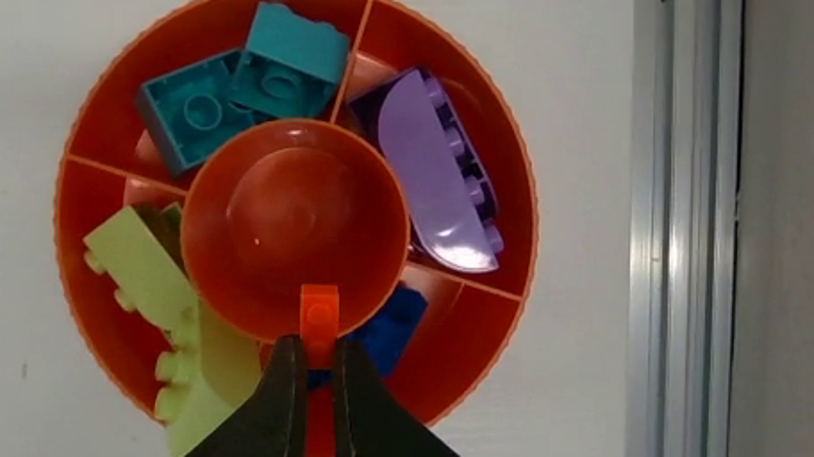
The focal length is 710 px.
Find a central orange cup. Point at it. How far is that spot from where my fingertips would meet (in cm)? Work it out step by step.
Where the fingertips would meet: pixel (321, 350), depth ≈ 14.9 cm
Central orange cup: pixel (295, 204), depth ≈ 22.0 cm
Forward = object depth - fingertip depth = 22.0 - 14.9 = 7.1 cm
Right of the fingertips ≈ -0.9 cm
Down from the fingertips ≈ -3.5 cm
Straight-line distance = √(forward² + right² + down²) = √(7.1² + (-0.9)² + (-3.5)²) = 8.0 cm
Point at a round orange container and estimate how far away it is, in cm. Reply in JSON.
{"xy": [425, 390], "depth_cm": 23.8}
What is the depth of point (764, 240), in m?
0.326
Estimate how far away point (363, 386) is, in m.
0.109
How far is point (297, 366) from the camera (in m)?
0.119
